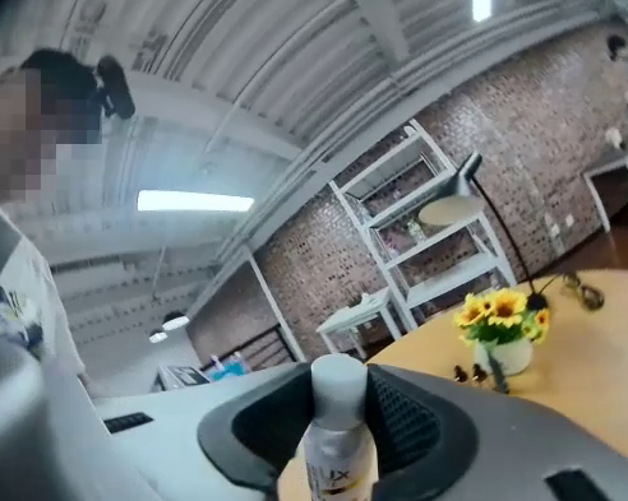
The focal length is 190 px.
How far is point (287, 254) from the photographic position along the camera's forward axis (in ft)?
10.720

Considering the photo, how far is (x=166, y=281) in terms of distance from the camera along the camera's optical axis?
3.773m

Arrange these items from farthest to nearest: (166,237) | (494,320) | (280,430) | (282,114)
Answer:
(166,237)
(282,114)
(494,320)
(280,430)

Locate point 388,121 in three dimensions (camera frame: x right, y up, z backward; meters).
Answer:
(0.917, 1.689, -2.143)

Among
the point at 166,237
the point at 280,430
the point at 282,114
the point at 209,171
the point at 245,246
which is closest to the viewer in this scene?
the point at 280,430

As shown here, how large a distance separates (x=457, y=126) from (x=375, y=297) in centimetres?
225.9

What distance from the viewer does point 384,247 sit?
7.406ft

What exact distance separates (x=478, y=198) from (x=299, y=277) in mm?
2972

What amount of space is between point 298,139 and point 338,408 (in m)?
2.773

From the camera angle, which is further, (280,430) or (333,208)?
(333,208)

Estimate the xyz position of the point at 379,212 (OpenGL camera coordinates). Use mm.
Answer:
(823, 496, -2333)

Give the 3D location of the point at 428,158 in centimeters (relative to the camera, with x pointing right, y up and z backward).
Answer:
(130.8, 111.1, -192.9)

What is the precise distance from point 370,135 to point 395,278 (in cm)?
190.2

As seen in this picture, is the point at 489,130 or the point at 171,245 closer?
the point at 489,130

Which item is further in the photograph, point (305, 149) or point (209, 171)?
point (305, 149)

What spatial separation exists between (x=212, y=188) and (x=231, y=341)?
3.968 meters

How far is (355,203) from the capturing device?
245.7 cm

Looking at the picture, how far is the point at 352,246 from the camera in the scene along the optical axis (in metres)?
2.612

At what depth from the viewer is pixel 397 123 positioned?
208.2cm

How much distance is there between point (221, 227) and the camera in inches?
131.87

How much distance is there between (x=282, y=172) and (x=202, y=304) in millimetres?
4564

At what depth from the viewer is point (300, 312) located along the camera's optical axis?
3249 millimetres

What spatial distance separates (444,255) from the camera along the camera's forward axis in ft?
6.350
